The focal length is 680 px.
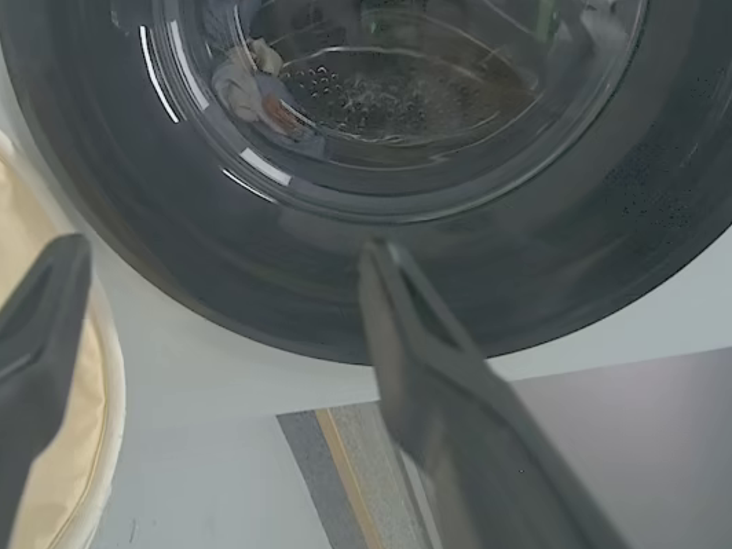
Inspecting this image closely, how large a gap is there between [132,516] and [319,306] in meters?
0.55

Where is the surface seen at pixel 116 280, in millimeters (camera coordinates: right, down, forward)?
(-199, 7, 520)

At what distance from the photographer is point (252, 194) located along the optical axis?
47.7 cm

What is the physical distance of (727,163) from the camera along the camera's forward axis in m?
0.41

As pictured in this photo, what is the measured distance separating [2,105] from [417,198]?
0.31 metres

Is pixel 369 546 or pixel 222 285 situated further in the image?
pixel 369 546

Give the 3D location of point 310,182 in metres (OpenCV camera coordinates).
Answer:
(-0.042, -0.068, 0.502)

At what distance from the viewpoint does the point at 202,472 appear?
106.2 cm

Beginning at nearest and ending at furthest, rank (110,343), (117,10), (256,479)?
1. (117,10)
2. (110,343)
3. (256,479)

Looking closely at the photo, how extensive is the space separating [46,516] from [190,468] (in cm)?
62.1

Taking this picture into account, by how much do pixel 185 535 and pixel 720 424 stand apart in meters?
1.06

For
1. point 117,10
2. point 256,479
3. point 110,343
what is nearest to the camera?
point 117,10

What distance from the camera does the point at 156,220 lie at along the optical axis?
450mm

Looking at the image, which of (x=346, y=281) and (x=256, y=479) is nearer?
(x=346, y=281)

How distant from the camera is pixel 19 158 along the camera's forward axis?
442 millimetres

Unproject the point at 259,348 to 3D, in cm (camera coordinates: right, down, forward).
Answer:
(-8.5, 5.9, 53.9)

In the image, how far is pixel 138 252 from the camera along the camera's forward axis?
0.46m

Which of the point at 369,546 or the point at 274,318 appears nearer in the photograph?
the point at 274,318

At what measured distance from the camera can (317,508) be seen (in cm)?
148.2

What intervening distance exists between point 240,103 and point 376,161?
0.377ft

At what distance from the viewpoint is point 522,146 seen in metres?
0.47

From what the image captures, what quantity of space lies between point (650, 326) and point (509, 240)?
0.388ft

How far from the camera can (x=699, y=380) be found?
144.0 cm
